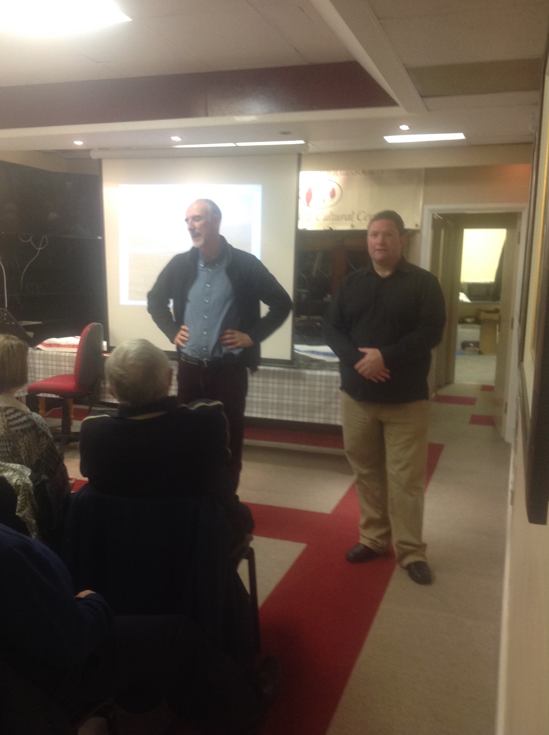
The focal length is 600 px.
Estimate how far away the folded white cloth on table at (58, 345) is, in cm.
471.5
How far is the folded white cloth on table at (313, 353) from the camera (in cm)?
464.1
